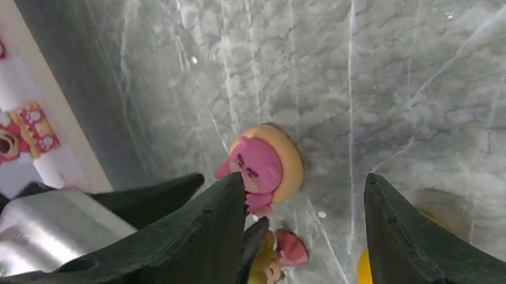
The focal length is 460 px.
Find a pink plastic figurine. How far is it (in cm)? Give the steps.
Location: (266, 156)
Opposite edges: (237, 141), (289, 197)
Size in the image = sqrt((289 - 237)^2 + (197 - 141)^2) = 76 px
Physical size: about 5.0 cm
Distance from the camera = focal length * physical size / size in the image = 460 * 5.0 / 76 = 30.3 cm
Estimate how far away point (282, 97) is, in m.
0.281
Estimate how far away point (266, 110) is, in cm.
29.9
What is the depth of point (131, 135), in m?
0.480
